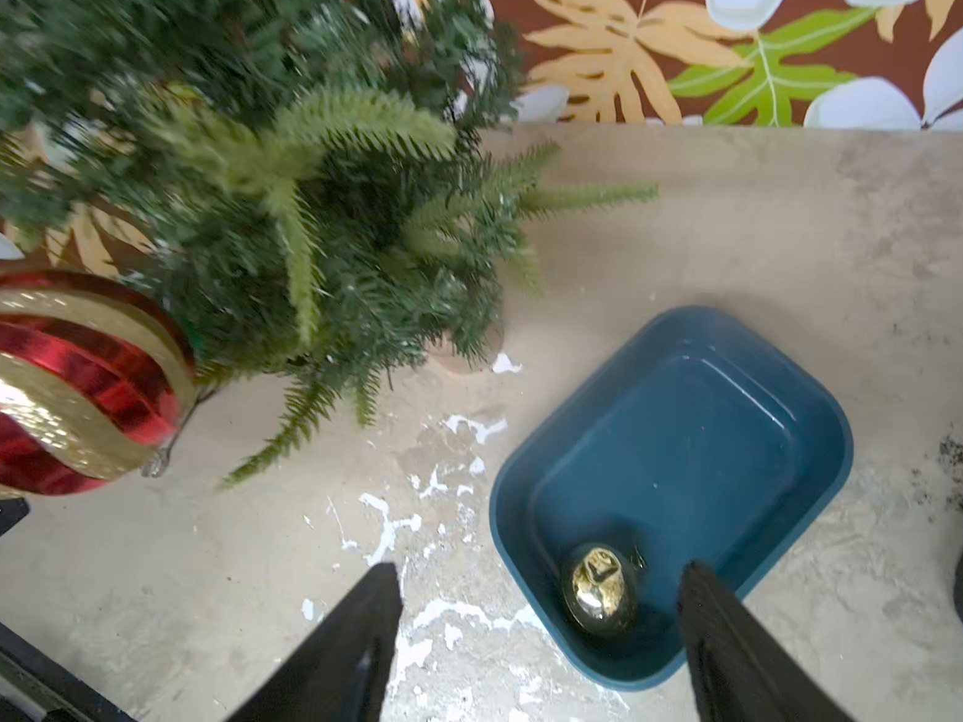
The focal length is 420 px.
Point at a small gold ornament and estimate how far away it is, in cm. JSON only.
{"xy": [601, 591], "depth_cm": 28.5}
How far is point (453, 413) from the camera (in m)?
0.419
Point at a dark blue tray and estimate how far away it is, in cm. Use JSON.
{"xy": [682, 430], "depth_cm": 36.1}
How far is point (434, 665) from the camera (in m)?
0.338
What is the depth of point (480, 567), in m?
0.358
